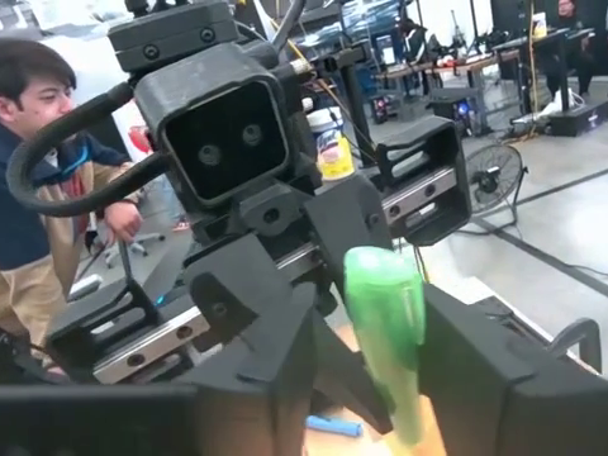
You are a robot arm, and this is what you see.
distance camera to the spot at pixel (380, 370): 0.1 m
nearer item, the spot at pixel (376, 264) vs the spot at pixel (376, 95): The spot at pixel (376, 264)
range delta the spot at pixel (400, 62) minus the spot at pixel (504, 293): 3.4 m
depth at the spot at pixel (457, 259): 2.6 m
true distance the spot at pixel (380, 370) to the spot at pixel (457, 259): 2.6 m
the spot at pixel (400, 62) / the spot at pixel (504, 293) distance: 4.2 m
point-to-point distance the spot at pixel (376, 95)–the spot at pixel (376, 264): 5.9 m
